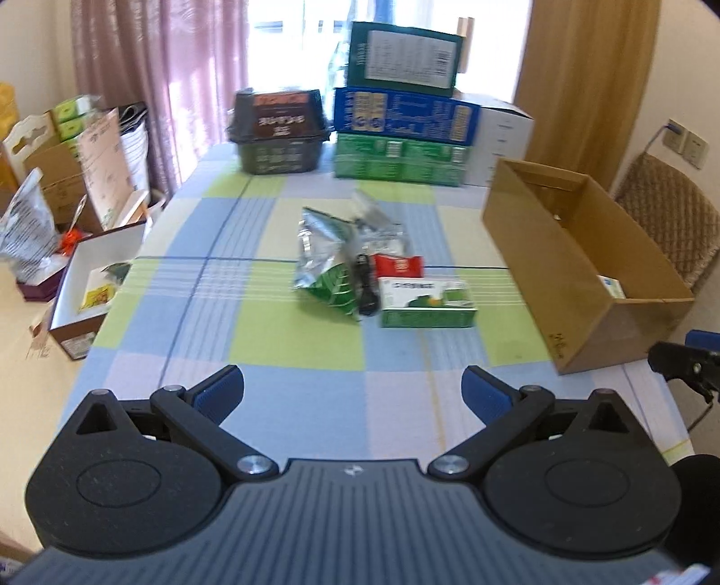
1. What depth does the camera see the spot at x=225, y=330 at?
The spot at x=225, y=330 is at a depth of 14 in.
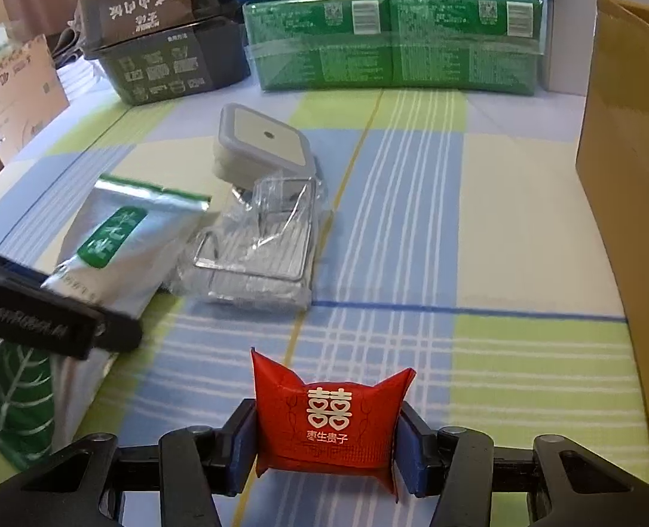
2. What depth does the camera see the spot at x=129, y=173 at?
The spot at x=129, y=173 is at a depth of 14 in.
